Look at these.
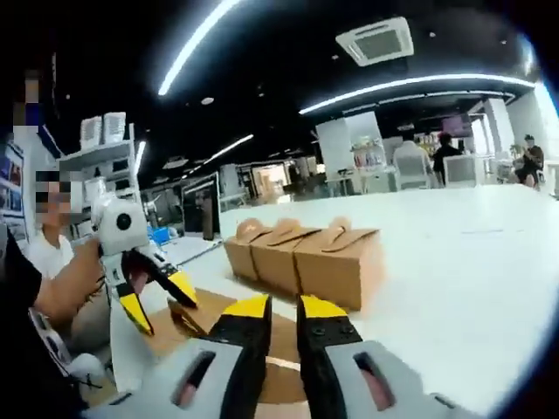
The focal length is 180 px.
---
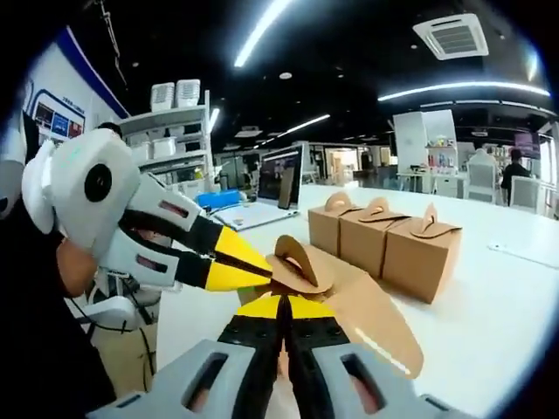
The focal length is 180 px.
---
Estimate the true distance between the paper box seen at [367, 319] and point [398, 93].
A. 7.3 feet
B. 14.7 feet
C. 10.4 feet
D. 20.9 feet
B
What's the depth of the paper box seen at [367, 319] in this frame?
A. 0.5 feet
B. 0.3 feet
B
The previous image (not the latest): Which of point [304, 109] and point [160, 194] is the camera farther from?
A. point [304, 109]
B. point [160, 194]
B
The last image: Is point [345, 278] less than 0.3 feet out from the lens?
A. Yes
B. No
B
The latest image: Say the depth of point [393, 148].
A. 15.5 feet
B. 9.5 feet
A
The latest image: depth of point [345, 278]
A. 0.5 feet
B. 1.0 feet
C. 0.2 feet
A
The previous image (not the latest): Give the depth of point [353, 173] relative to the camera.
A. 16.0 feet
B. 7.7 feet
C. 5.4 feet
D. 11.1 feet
D
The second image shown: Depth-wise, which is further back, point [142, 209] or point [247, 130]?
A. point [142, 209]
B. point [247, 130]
B
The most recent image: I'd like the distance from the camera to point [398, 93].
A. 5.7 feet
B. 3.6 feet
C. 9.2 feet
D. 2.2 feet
C
